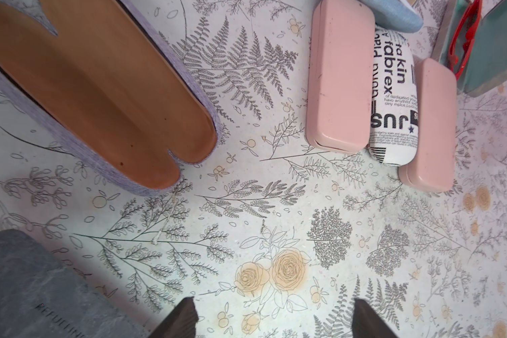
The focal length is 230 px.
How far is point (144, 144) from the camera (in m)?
0.189
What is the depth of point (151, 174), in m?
0.169
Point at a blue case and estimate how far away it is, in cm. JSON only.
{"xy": [377, 2], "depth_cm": 25.1}
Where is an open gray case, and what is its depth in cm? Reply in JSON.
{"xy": [495, 39], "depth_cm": 33.8}
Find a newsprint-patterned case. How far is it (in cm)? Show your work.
Position in the image: (395, 92)
Edges: (392, 166), (399, 33)
Apparent size = √((399 − 392)² + (166 − 33)²) = 133 px
Real size ≈ 15.6 cm
Distance = focal length × real size ÷ apparent size = 230 × 15.6 ÷ 133 = 27.0 cm
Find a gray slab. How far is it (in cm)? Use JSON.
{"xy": [17, 301], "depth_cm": 11.6}
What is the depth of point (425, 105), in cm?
28.7
